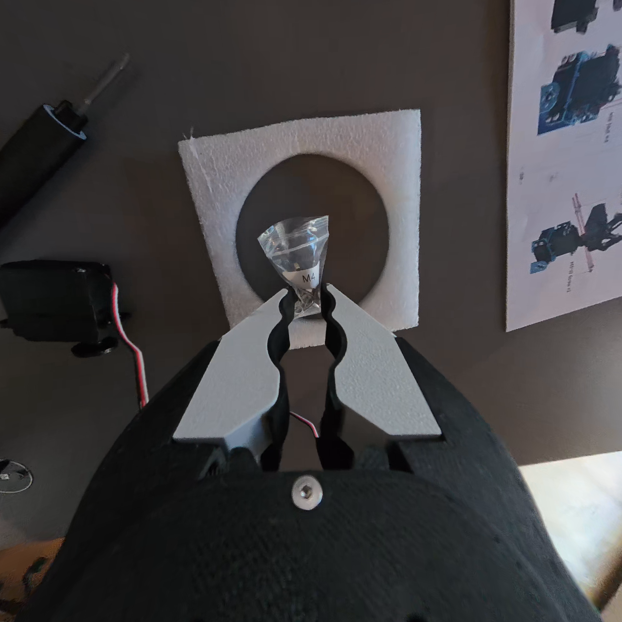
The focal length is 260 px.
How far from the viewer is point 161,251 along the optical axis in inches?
5.77

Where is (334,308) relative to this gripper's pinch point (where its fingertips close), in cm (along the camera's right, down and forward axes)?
(1.2, 1.2, -4.0)

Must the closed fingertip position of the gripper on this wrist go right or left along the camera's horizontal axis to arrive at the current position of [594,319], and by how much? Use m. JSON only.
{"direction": "right", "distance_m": 0.218}

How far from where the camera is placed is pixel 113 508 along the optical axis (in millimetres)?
51

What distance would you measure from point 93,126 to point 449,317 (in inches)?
9.00

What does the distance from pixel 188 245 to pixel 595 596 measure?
5391 millimetres

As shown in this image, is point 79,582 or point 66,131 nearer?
point 79,582

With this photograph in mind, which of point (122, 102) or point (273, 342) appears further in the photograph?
point (122, 102)

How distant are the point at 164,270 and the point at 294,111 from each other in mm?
110

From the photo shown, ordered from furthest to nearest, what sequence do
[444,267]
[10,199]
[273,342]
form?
[444,267] > [10,199] > [273,342]

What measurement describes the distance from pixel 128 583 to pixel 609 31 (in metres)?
0.270

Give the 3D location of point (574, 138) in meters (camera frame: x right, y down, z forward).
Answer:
(0.150, -0.098, 0.149)

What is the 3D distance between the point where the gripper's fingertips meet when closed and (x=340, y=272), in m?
0.025

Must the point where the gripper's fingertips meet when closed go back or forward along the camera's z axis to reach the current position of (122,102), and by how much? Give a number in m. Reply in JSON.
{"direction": "back", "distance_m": 0.032}

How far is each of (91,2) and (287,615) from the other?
0.674 feet

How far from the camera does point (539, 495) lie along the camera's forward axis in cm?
209.3

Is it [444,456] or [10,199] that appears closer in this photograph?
[444,456]

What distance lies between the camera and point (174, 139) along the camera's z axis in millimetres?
128

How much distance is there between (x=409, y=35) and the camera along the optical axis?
0.124 meters

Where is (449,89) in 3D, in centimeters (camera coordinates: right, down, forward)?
(7.1, -11.4, 13.4)

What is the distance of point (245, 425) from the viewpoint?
6.6 centimetres

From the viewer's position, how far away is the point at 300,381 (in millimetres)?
189

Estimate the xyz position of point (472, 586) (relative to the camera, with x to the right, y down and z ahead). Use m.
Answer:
(0.024, 0.042, 0.040)

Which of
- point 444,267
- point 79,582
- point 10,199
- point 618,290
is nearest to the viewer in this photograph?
point 79,582

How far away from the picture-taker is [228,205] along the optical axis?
133 mm

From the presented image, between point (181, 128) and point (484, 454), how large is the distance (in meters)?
0.173

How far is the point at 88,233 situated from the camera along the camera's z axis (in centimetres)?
13.9
